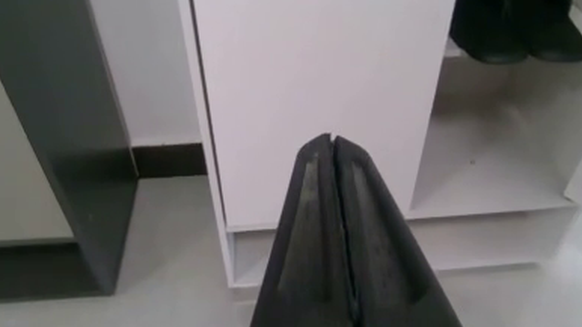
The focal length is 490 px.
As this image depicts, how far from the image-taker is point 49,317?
654 millimetres

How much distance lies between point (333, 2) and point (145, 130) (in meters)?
0.473

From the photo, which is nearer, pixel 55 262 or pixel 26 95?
pixel 26 95

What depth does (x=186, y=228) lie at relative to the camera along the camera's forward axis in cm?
77.5

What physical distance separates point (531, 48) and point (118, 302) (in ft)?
1.964

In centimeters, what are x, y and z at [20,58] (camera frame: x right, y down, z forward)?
(-26.0, -10.1, 47.5)

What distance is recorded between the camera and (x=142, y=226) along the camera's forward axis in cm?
77.9

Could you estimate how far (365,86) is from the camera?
48.7 cm

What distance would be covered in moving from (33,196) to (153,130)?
0.288 m

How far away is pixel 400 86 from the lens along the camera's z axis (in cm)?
49.1

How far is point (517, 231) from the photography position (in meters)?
0.701

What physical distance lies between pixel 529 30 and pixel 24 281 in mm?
700

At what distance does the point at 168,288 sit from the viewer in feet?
2.256

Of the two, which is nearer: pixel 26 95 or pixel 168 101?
pixel 26 95

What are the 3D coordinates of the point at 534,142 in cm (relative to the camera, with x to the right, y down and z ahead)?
(34.1, -2.9, 68.4)

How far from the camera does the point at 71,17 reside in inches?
24.09

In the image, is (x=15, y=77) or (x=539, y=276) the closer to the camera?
(x=15, y=77)

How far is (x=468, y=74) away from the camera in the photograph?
29.39 inches

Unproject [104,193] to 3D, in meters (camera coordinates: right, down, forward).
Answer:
(-0.255, 0.042, 0.676)

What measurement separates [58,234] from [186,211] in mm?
243

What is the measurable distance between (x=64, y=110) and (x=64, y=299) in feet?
0.902
